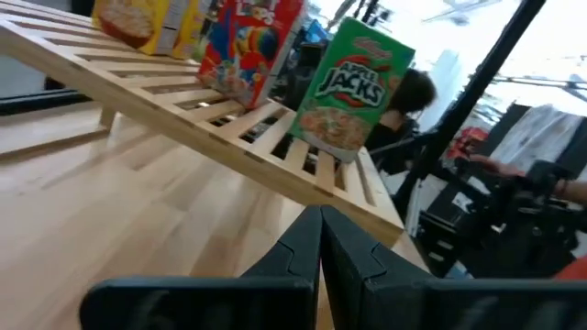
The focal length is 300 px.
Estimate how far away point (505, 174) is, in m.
0.782
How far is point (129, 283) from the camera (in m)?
0.034
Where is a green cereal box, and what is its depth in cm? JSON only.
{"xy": [365, 60], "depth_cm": 26.9}
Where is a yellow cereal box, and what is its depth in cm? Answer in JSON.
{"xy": [141, 22], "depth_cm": 31.9}
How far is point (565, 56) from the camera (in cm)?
345.1
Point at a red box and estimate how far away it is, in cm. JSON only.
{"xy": [249, 36], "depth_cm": 30.3}
